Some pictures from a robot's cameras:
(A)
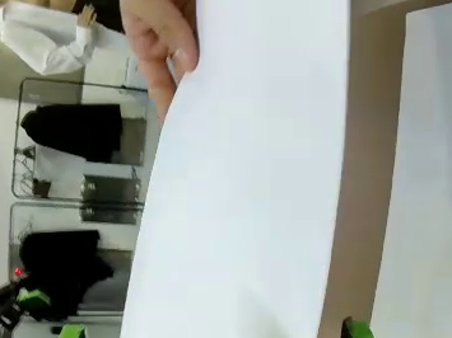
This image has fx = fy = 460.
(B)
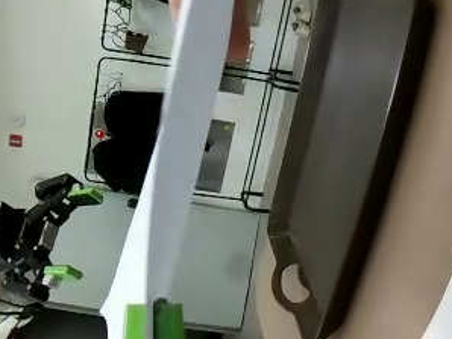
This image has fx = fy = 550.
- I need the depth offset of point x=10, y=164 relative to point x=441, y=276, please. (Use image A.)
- Approximately 3.88 m
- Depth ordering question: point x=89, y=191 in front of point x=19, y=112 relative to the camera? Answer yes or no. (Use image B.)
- Yes
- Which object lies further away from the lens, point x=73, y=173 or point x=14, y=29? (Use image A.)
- Point x=73, y=173
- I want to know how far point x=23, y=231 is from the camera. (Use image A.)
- Approximately 4.33 m
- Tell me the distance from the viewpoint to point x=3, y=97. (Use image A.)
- Approximately 4.05 m
